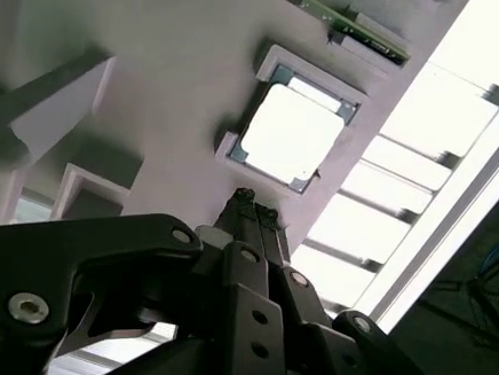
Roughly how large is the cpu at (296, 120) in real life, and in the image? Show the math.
Actual size ≈ 5.0 cm
Edge pixels: (265, 174), (316, 88)
Apparent size = sqrt((316 - 265)^2 + (174 - 88)^2) = 100 px
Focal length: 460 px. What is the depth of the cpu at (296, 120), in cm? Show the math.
Distance = focal length * actual size / apparent size = 460 * 5.0 / 100 = 23.0 cm
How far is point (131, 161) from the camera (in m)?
0.26
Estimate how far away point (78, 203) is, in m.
0.26
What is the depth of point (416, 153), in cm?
25.9
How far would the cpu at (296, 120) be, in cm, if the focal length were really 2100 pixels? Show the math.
Distance = focal length * actual size / apparent size = 2100 * 5.0 / 100 = 105.0 cm
